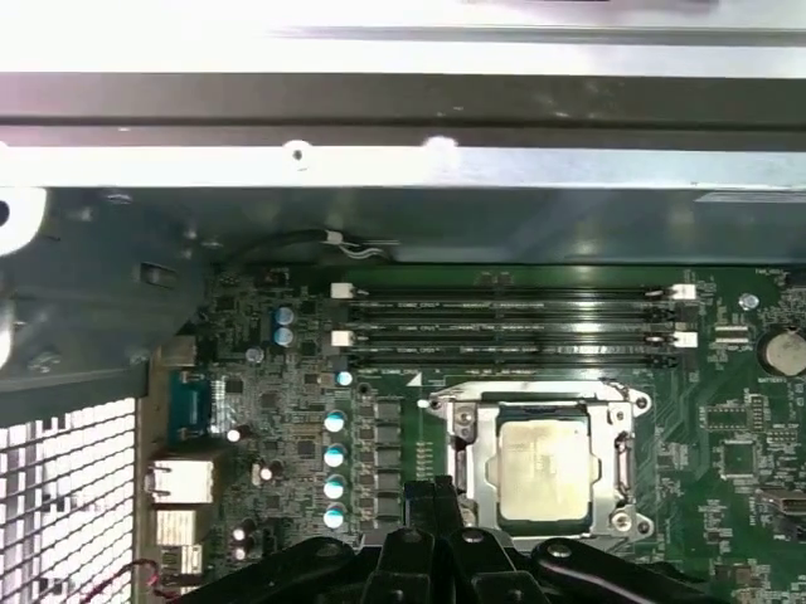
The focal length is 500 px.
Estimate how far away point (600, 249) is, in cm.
20.0
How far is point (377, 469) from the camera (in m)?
0.22
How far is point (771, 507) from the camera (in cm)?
22.4
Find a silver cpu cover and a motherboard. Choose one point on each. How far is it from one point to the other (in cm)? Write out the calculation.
Silver cpu cover: pixel (538, 449), depth ≈ 21.7 cm
Motherboard: pixel (608, 405), depth ≈ 22.0 cm
Gap in the image plane ≈ 3.7 cm
Depth gap = 22.0 − 21.7 = 0.3 cm
Distance = √(gap in the image plane² + depth gap²) = √(3.7² + 0.3²) = 3.7 cm
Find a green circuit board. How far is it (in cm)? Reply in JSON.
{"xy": [720, 434], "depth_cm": 22.6}
